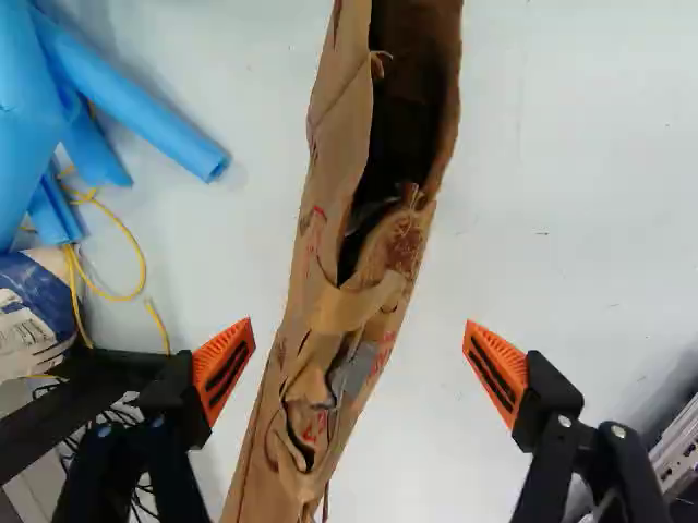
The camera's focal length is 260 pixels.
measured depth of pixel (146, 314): 52.4cm.
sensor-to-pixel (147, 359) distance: 51.0cm.
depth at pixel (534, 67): 33.7cm.
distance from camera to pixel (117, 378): 47.6cm.
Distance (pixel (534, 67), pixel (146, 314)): 78.1cm.
